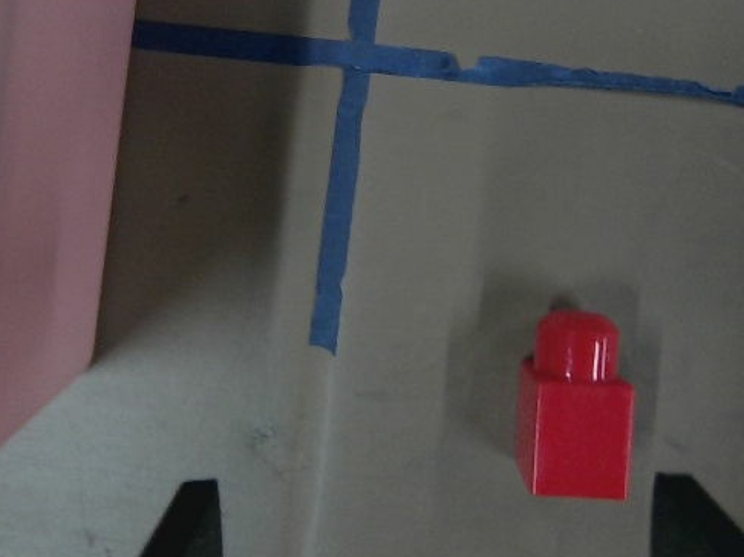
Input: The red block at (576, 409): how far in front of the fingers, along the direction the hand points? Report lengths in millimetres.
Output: Something like 63 millimetres.
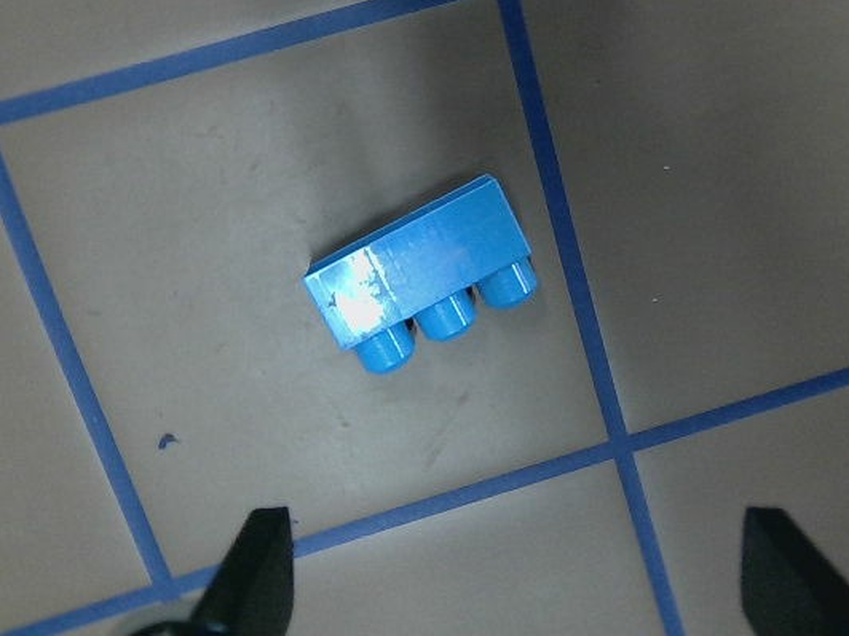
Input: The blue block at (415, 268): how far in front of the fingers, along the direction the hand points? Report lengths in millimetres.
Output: Something like 168 millimetres.
